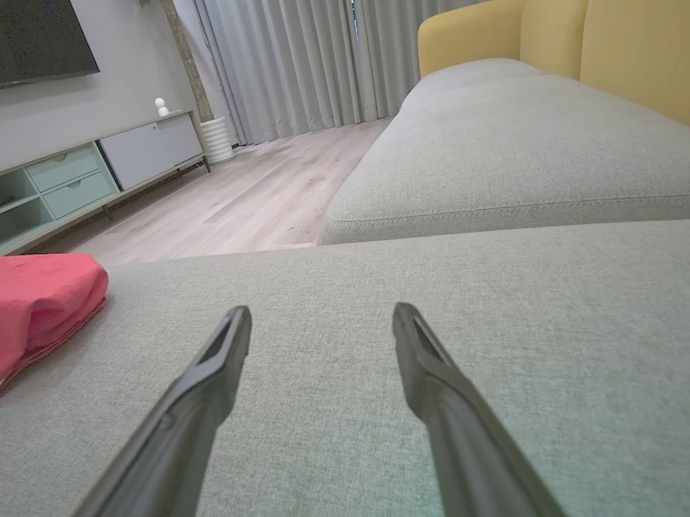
From this vantage point, how far off is pixel (58, 133)? Reply in plain English.
206 centimetres from the camera.

What is the Euclidean distance between pixel (538, 325) and pixel (309, 148)? Reply in plain English.
About 286 centimetres, straight-line.

depth from camera for pixel (309, 148)
Reply in plain English.
Approximately 287 centimetres.

